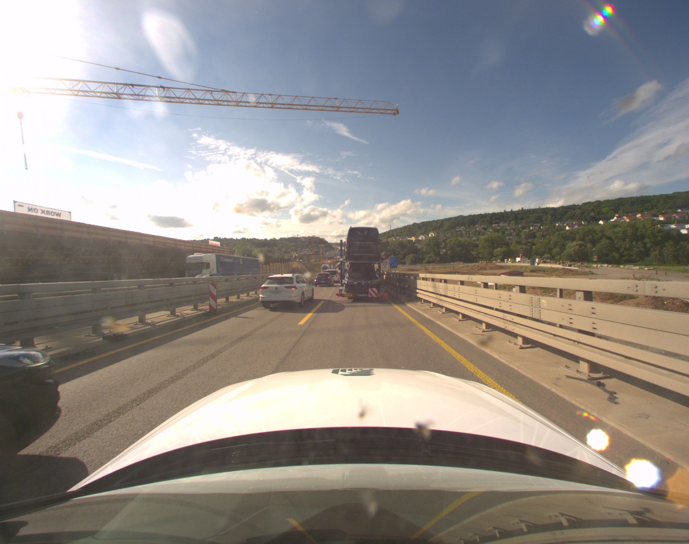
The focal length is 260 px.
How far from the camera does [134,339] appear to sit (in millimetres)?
6125

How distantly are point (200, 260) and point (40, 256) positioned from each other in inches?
473

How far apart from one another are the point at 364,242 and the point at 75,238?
24.2m

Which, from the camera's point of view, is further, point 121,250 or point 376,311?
point 121,250

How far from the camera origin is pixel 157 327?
7282 mm

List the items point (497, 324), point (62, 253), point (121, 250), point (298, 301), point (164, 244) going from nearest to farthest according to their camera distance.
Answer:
point (497, 324) → point (298, 301) → point (62, 253) → point (121, 250) → point (164, 244)

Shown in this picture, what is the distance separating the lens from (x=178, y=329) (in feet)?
23.4

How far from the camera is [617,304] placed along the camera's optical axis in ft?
9.88

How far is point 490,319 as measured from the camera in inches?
219

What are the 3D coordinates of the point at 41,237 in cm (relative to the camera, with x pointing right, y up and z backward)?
(-2211, 235, -1850)

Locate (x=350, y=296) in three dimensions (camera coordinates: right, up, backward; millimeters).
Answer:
(67, -1279, -12699)

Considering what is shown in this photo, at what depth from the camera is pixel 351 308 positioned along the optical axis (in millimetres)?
10423

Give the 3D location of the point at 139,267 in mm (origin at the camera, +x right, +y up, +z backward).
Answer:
(-24471, 396, -30011)

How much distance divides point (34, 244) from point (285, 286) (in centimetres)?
2364

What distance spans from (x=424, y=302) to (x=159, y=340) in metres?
9.47

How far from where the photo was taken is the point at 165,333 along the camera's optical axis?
21.8 ft

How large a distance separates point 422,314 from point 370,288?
3.69m

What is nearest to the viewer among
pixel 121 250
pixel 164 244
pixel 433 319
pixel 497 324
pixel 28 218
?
pixel 497 324

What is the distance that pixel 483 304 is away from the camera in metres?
5.87

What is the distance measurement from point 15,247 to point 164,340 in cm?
2737

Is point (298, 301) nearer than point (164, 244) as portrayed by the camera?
Yes

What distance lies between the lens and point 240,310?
10.7 meters

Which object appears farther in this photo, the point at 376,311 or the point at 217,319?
the point at 376,311
